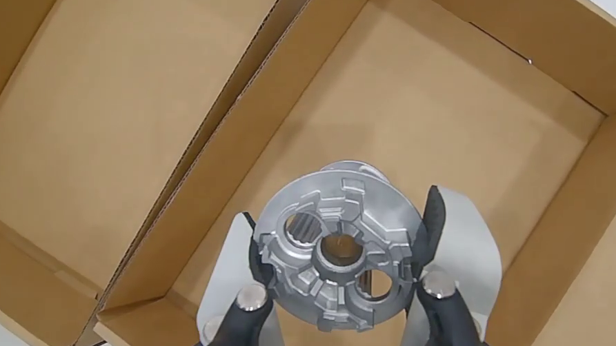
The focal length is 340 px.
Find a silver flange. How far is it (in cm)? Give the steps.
Pixel: (339, 225)
Edges: (310, 173), (376, 323)
Size in pixels = √((376 - 310)² + (323 - 173)²) = 164 px
Real size ≈ 5.6 cm
Distance from the camera = focal length · real size / size in pixels = 340 · 5.6 / 164 = 11.6 cm
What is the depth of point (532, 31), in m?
0.225
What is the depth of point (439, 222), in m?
0.104
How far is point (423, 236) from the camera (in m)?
0.106
